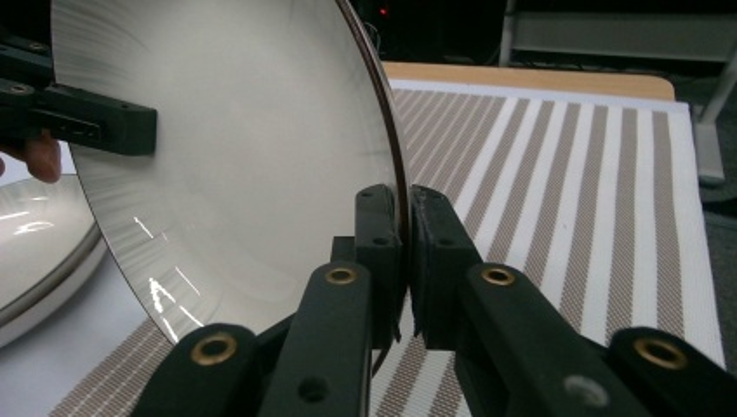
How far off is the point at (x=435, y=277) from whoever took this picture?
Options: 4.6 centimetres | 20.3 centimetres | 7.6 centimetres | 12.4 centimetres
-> 7.6 centimetres
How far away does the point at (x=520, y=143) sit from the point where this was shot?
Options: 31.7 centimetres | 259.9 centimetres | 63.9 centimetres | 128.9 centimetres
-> 31.7 centimetres
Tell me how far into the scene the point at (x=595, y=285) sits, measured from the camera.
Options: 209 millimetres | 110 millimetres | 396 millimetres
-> 209 millimetres
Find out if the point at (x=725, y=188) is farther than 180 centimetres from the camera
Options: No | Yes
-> No
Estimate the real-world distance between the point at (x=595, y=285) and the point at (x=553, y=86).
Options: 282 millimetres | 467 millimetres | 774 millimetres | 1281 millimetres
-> 282 millimetres
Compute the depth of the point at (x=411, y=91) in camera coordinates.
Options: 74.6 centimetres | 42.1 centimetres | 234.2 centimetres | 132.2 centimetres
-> 42.1 centimetres
